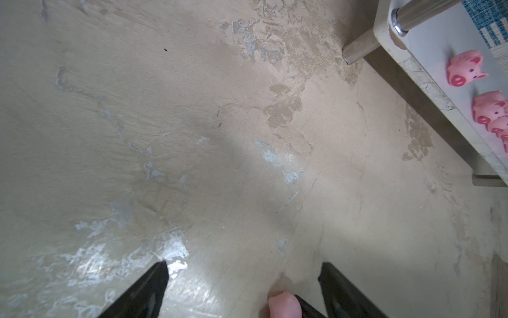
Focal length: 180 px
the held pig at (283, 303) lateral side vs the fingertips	Right
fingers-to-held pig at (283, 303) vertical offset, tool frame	Down 10.2cm
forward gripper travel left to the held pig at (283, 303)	2.7cm
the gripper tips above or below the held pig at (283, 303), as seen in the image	Above
